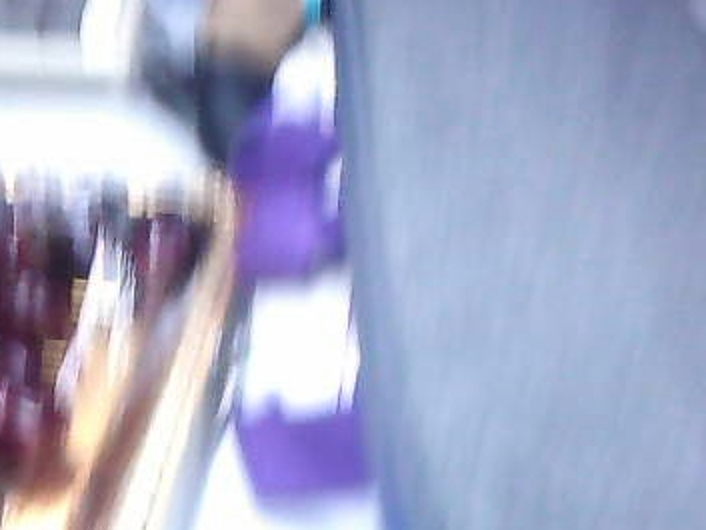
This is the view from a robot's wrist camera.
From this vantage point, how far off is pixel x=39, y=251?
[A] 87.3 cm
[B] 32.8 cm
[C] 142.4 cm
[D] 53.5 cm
B
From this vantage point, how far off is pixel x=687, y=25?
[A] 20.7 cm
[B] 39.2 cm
B
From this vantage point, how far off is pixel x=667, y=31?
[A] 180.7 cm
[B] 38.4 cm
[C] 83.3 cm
B
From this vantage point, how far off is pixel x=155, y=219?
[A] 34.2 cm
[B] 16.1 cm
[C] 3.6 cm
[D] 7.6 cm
A
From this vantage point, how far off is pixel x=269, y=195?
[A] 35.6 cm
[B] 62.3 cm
A
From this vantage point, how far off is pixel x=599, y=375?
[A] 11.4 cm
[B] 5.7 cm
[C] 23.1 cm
C
